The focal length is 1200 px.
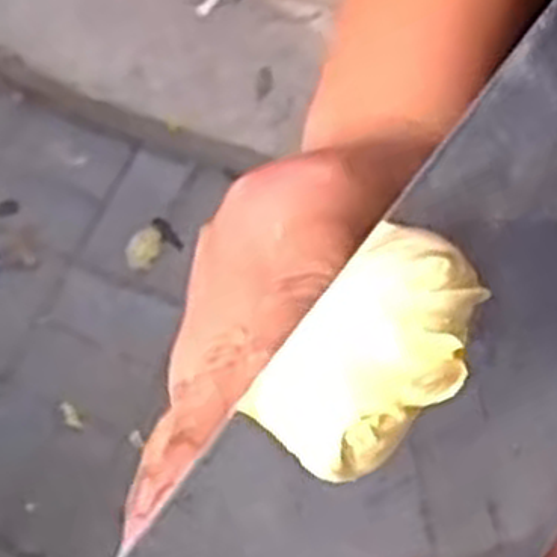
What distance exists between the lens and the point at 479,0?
1.307 feet

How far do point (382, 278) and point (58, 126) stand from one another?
1610 mm

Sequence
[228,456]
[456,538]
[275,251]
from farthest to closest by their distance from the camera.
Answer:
[275,251] > [456,538] > [228,456]

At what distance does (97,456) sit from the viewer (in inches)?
62.29

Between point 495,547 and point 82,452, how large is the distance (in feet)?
4.63

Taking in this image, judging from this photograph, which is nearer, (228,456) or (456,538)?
(228,456)

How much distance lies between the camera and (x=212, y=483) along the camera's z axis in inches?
7.26

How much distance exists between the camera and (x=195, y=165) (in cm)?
166.9

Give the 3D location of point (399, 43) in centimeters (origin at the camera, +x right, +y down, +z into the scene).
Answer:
(4.1, -7.9, 40.2)

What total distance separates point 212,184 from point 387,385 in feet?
4.88

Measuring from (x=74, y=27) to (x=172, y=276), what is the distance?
0.38 m

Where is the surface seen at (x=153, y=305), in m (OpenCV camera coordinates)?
(-0.170, 0.037, 1.633)

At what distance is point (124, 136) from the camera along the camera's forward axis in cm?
170.1

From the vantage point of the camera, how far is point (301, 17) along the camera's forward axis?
1.64 meters

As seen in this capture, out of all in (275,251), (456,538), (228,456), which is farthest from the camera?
(275,251)

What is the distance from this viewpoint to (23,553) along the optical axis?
5.111 ft

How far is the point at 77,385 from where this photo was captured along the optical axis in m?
1.61

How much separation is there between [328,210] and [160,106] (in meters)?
1.38

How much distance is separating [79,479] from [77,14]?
2.117 feet

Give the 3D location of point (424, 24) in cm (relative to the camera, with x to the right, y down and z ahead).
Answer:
(4.9, -8.5, 40.2)

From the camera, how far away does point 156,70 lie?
65.10 inches

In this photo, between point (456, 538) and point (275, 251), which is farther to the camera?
point (275, 251)
